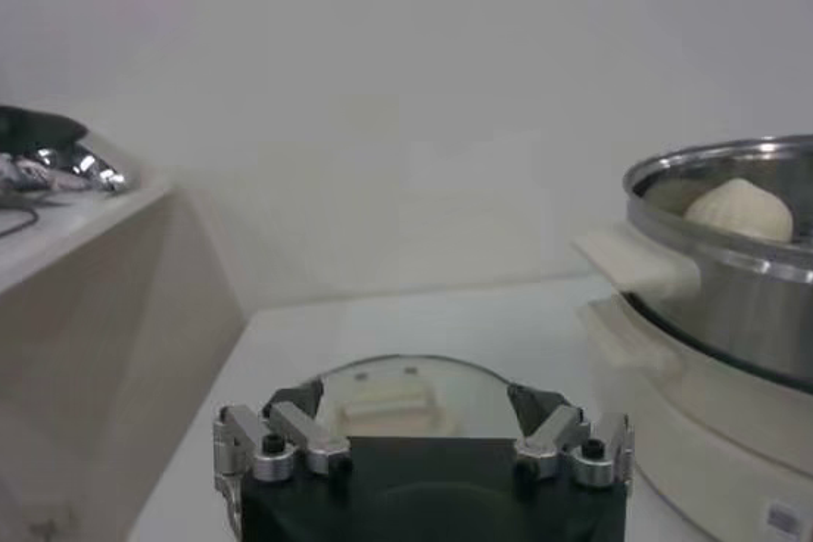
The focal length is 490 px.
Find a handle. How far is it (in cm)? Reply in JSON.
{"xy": [642, 268], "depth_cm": 27.4}
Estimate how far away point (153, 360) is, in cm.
75.3
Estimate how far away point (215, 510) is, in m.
0.389
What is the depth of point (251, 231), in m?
0.668
